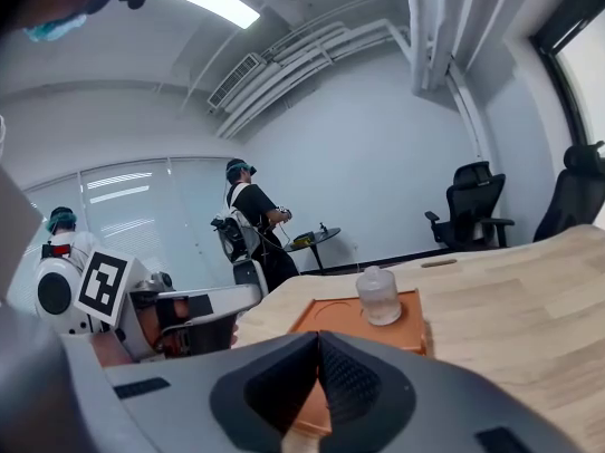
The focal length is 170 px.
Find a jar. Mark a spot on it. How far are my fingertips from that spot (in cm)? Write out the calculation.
Where the fingertips would meet: at (307, 327), depth ≈ 10.7 cm
Jar: at (378, 296), depth ≈ 25.1 cm
Ahead = object depth - fingertip depth = 25.1 - 10.7 = 14.4 cm
Right of the fingertips ≈ 10.3 cm
Down from the fingertips ≈ 2.3 cm
Straight-line distance = √(ahead² + right² + down²) = √(14.4² + 10.3² + 2.3²) = 17.9 cm
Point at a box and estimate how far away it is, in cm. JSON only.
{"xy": [337, 311], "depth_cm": 34.7}
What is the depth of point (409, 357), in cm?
7.7
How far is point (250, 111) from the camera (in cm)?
185.2
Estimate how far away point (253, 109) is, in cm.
184.7
